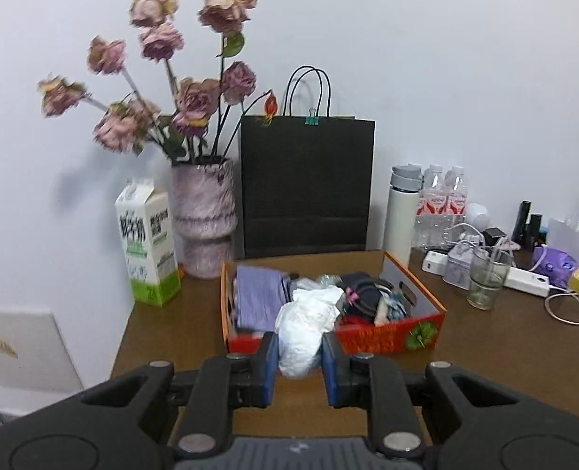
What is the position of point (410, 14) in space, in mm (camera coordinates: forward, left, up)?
(659, -272, 515)

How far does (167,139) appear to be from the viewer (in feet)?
1.94

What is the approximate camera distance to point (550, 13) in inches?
26.15

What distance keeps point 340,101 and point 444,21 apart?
13.63 inches

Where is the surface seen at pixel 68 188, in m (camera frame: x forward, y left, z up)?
(0.709, 0.524, 0.116)

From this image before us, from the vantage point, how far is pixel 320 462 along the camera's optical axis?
5.2cm

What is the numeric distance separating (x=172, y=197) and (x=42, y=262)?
1.401 ft

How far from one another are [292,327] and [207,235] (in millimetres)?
553

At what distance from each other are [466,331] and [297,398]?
0.33 m

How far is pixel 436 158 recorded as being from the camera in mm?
808

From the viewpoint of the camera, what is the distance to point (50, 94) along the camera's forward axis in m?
0.44

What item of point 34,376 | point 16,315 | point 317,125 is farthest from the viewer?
point 34,376

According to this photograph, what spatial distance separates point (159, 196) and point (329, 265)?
34.2 centimetres

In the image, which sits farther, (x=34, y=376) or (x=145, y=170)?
(x=34, y=376)

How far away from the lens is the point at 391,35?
0.68 metres

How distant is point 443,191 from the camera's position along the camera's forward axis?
81.2cm

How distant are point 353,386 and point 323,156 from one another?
23.88 inches

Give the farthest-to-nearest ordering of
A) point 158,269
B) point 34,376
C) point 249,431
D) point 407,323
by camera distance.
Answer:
1. point 34,376
2. point 158,269
3. point 407,323
4. point 249,431

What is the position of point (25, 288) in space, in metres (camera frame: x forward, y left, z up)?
(0.778, 0.750, -0.137)

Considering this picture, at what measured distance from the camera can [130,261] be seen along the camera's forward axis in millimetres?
598

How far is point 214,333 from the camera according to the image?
21.77 inches

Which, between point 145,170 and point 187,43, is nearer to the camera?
point 187,43

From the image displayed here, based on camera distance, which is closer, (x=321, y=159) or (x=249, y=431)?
(x=249, y=431)
